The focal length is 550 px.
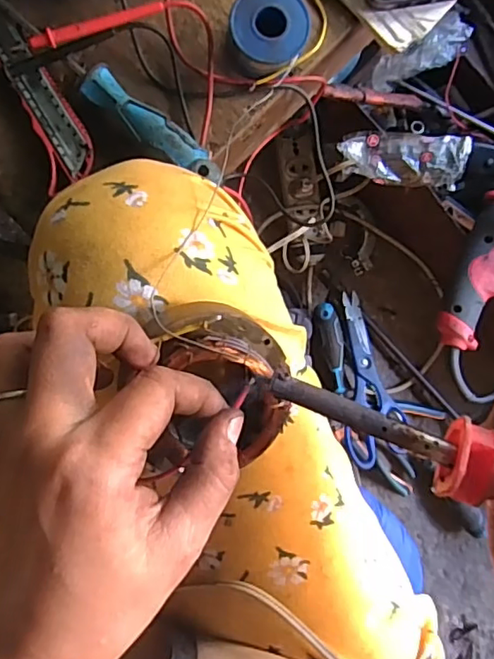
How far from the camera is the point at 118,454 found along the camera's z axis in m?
0.189

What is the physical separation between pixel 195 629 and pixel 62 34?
0.386 metres

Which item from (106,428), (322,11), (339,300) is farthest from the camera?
(339,300)

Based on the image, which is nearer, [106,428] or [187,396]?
[106,428]

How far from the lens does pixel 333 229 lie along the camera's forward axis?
0.702 metres

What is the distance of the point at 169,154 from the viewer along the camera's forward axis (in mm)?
345

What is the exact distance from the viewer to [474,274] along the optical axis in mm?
563

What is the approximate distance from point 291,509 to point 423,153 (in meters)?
0.406

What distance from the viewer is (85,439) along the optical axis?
0.623 ft

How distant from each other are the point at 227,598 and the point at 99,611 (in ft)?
0.582

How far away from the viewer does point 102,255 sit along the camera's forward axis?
25.9 centimetres

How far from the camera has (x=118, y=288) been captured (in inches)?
10.27

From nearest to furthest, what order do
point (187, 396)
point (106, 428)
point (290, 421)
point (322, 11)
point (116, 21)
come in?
point (106, 428), point (187, 396), point (290, 421), point (116, 21), point (322, 11)

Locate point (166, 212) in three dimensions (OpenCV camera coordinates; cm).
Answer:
(-4.0, -5.9, 26.7)

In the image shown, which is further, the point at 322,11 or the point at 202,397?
the point at 322,11

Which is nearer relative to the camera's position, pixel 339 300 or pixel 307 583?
pixel 307 583

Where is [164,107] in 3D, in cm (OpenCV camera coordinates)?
(-5.9, -15.8, 37.7)

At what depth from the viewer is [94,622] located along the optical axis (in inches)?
7.64

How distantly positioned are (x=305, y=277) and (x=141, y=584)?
1.773 feet

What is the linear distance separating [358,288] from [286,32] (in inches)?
16.05

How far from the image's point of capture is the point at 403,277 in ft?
2.323

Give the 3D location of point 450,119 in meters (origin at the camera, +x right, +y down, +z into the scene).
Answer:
(0.231, -0.239, 0.607)

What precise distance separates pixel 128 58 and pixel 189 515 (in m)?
0.315
